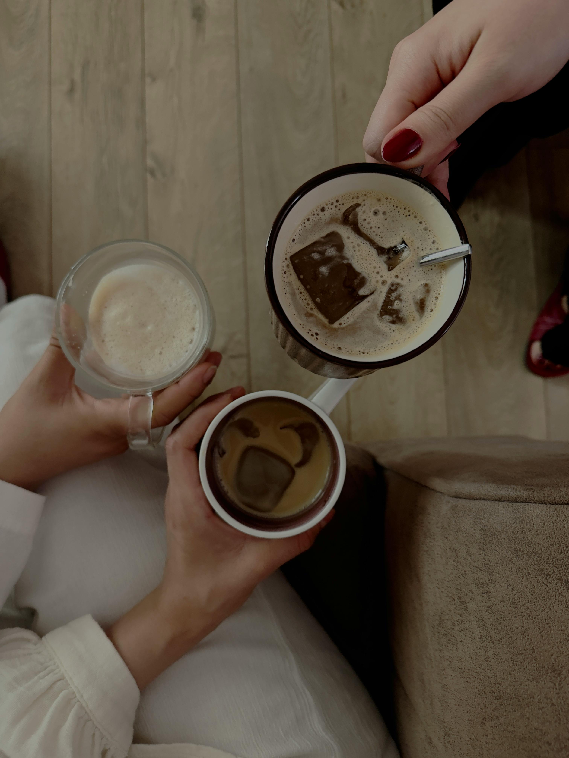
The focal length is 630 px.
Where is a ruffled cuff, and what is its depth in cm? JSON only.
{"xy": [96, 678], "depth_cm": 35.3}
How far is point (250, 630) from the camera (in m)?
0.39
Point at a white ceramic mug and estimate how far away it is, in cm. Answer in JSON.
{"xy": [321, 502], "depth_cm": 31.8}
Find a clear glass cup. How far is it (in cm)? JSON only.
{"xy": [84, 341], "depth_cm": 35.9}
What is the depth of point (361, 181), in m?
0.29
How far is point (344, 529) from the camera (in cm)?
44.1
